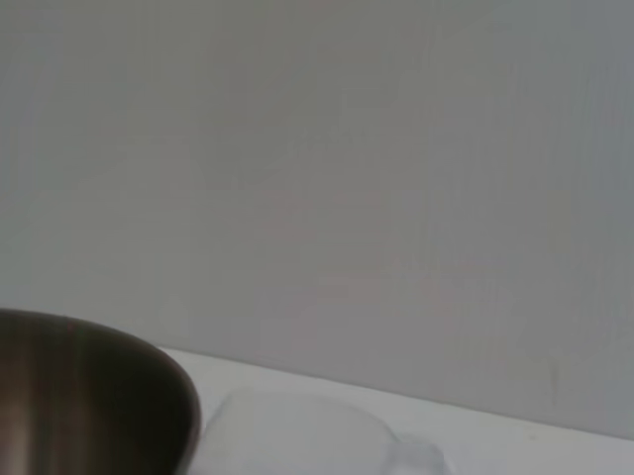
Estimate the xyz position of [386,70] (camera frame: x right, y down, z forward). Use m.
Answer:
(0.039, -0.104, 0.370)

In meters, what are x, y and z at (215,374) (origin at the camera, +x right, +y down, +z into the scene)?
(-0.082, 0.103, 0.457)

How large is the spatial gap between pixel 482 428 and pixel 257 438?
146 mm

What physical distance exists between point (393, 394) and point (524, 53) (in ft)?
0.799

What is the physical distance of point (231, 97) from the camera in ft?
1.358

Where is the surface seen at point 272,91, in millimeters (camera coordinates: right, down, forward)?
(-34, -99, 402)

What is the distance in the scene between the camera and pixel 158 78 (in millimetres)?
428

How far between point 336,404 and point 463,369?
9.1cm

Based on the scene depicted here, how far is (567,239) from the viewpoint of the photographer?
1.192 feet

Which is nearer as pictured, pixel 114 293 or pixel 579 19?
pixel 579 19

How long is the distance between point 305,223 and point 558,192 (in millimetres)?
165

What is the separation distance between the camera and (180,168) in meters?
0.444

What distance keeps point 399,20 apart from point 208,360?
29.1cm

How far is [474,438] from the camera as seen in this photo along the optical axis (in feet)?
1.259

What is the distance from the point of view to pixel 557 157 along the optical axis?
0.352m

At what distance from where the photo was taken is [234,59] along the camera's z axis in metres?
0.405

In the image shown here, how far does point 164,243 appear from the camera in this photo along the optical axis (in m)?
0.468

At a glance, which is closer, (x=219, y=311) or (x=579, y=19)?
(x=579, y=19)

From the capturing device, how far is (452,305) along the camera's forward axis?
40.0 centimetres

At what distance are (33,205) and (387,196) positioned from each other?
29.8 centimetres
